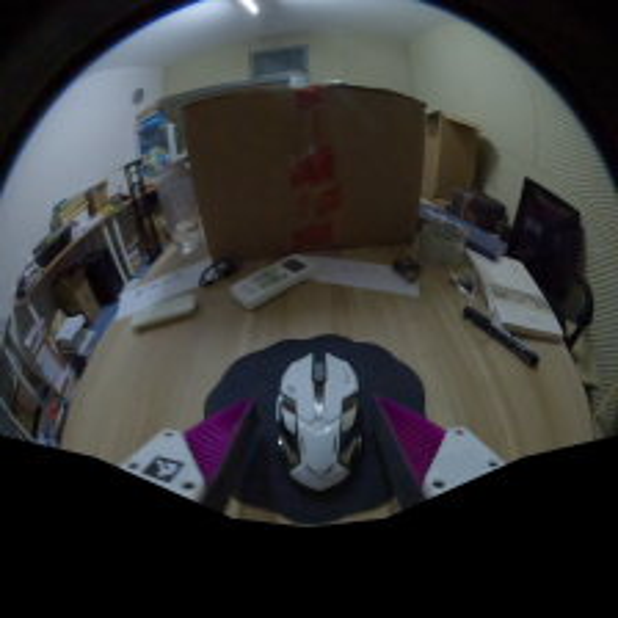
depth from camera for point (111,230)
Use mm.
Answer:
I'd estimate 1566 mm.
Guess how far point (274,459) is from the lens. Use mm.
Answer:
Looks like 175 mm.
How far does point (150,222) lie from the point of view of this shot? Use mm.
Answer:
About 1963 mm from the camera.
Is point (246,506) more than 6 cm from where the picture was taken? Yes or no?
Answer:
Yes.
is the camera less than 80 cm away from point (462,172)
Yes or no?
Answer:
No.
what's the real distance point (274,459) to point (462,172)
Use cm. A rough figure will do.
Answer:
About 225 cm apart.
